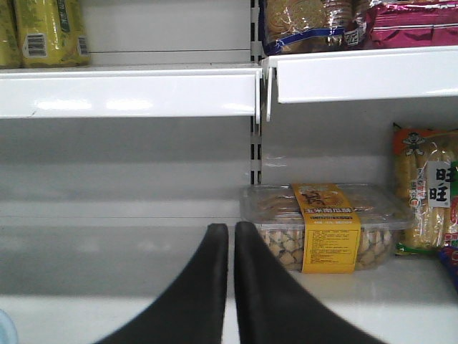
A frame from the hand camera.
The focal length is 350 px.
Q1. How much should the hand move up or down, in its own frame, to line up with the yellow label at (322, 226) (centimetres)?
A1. 17.9cm down.

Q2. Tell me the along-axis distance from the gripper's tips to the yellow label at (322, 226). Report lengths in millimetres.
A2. 302mm.

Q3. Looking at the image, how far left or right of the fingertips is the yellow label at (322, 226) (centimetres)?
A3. 12.9cm to the right.

